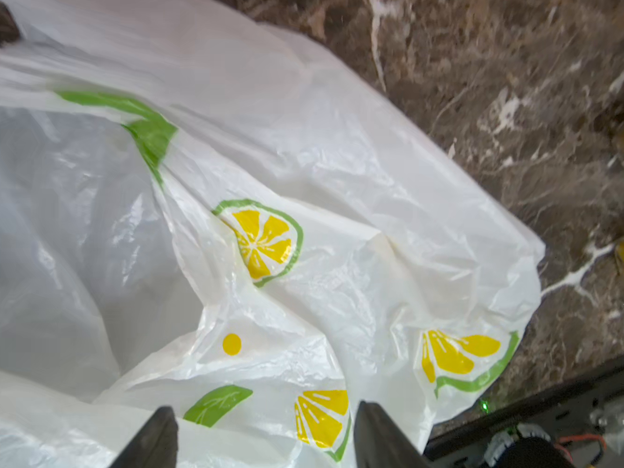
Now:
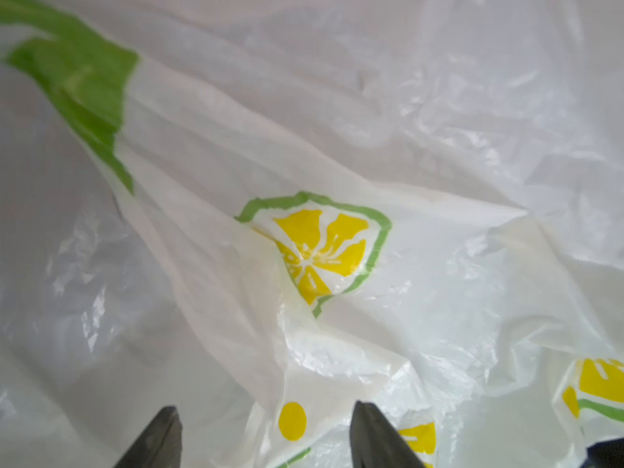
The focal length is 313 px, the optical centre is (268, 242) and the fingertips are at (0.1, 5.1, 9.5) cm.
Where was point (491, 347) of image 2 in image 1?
[380, 331]
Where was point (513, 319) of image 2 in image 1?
[390, 309]
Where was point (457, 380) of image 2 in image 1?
[364, 362]
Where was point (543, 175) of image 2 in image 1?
[381, 208]
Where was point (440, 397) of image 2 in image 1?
[350, 373]
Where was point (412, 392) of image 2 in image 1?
[329, 365]
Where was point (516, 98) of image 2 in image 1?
[358, 163]
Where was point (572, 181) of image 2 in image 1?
[397, 213]
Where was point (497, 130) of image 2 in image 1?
[352, 181]
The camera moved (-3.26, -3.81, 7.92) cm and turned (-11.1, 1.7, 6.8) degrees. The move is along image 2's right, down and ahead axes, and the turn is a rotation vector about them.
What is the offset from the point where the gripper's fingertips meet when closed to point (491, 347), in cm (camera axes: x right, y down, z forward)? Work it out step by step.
In image 1: (380, 331)
Lens distortion: small
Without the rotation = (380, 331) rotated by (11.1, -1.7, -6.8) degrees = (372, 255)
Parallax in x = 372 − 491 = -119 px
Pixels from centre = 372 − 268 = 104 px
Depth = (focal length × move right − pixels from centre × move ahead) / parallax = (313 × (-3.26) − 104 × 7.92) / (-119) = (-1020.38 − 823.68) / (-119) = -1844.06 / (-119) = 15.5 cm
Right of the camera ≈ 11.1 cm
Down from the camera ≈ 4.9 cm
From the fingertips = (right, down, depth) − fingertips = (11.1, 4.9, 15.5) − (0.1, 5.1, 9.5) = (11.0, -0.2, 6.0) cm
Would the fingertips close on that exact spot? no
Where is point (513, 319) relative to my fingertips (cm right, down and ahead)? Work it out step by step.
In image 1: (390, 309)
Lens distortion: small
Without the rotation = (390, 309) rotated by (11.1, -1.7, -6.8) degrees = (381, 233)
Parallax in x = 381 − 513 = -132 px
Pixels from centre = 381 − 268 = 113 px
Depth = (focal length × move right − pixels from centre × move ahead) / parallax = (313 × (-3.26) − 113 × 7.92) / (-132) = (-1020.38 − 894.96) / (-132) = -1915.34 / (-132) = 14.5 cm
Right of the camera ≈ 11.4 cm
Down from the camera ≈ 3.3 cm
From the fingertips = (right, down, depth) − fingertips = (11.4, 3.3, 14.5) − (0.1, 5.1, 9.5) = (11.3, -1.8, 5.0) cm
Would the fingertips close on that exact spot? no
